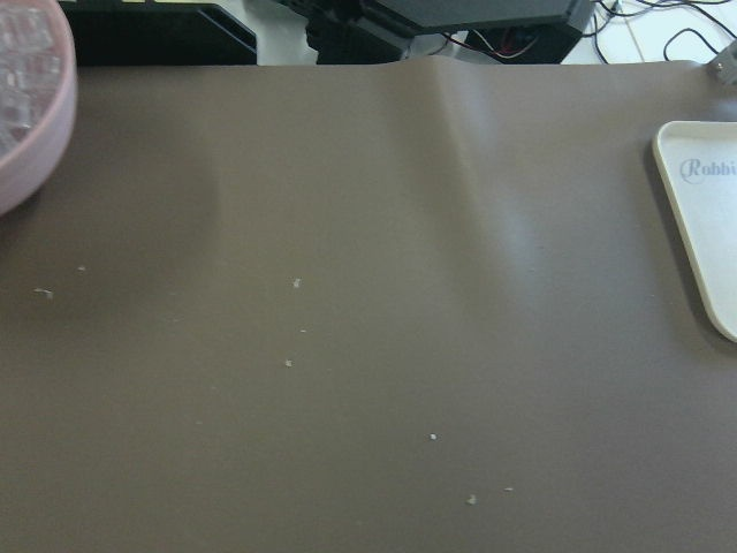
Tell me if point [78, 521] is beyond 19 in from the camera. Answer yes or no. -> No
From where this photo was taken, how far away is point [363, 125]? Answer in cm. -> 46.2
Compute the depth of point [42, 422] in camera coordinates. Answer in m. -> 0.332
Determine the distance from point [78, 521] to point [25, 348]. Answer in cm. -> 11.5
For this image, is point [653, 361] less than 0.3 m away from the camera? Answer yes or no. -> No
